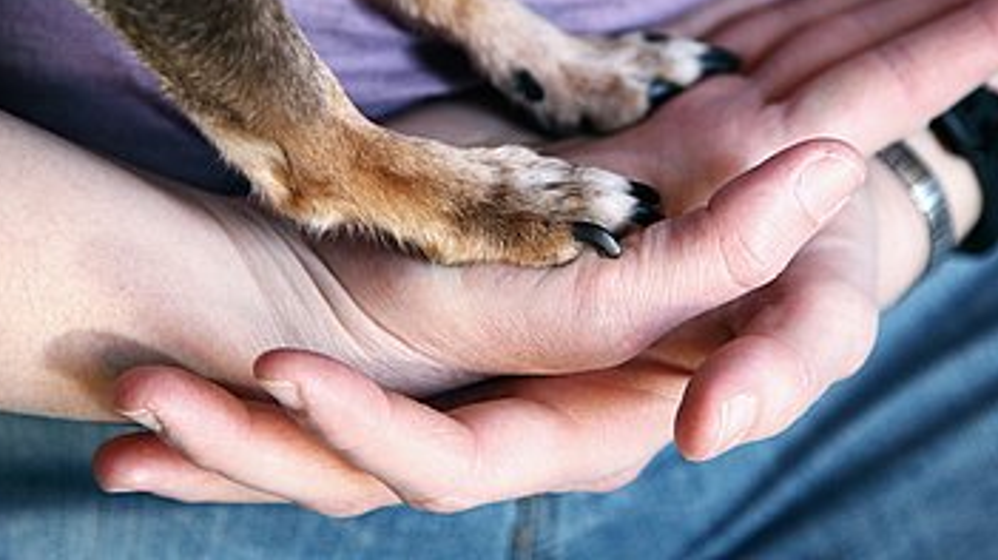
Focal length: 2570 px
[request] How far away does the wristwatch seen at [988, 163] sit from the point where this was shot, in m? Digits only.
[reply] 0.647
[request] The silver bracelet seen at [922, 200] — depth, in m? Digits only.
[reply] 0.637
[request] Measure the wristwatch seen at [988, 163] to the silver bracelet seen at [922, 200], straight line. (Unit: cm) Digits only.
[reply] 2.2
